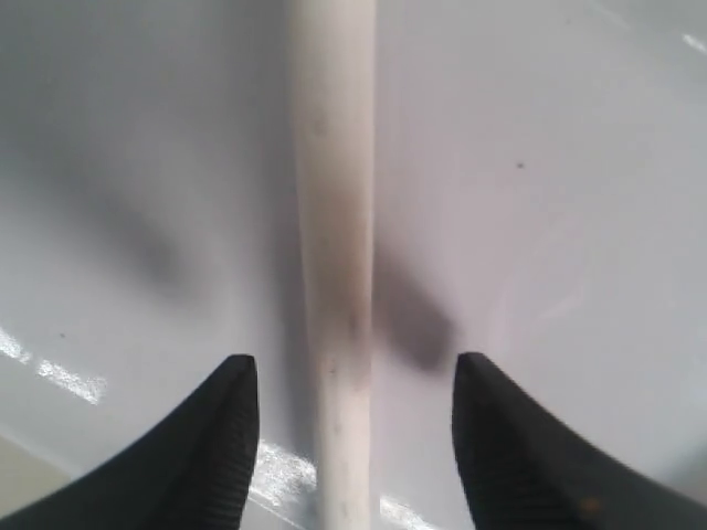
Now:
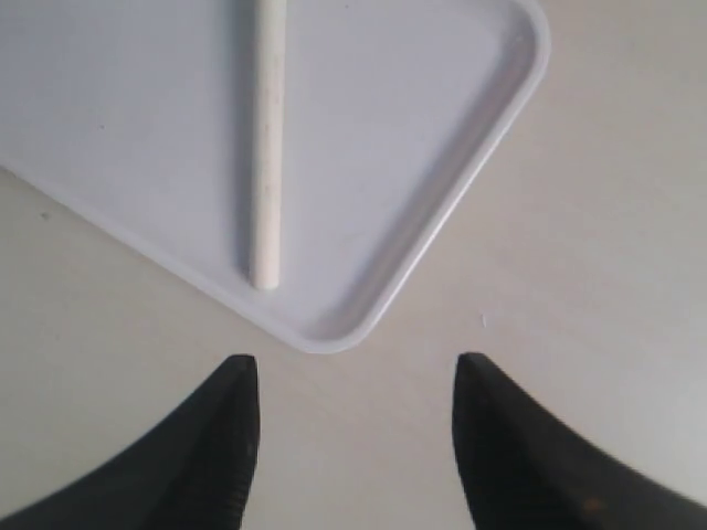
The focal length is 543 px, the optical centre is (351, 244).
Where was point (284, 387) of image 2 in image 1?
out of view
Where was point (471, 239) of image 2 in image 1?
out of view
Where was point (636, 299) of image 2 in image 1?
out of view
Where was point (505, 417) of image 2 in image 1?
on the gripper
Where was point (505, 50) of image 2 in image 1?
out of view
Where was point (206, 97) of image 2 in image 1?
[217, 306]
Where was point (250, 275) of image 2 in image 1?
out of view
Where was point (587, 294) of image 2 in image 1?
out of view
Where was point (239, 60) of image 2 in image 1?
[273, 247]
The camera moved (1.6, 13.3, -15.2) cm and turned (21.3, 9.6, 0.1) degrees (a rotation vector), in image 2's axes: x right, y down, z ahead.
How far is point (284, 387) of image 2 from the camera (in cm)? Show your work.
Same point in image 1: out of view, so can't triangulate
Depth ≈ 27.4 cm
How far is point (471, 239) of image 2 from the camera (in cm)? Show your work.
Same point in image 1: out of view, so can't triangulate
Depth ≈ 26.2 cm
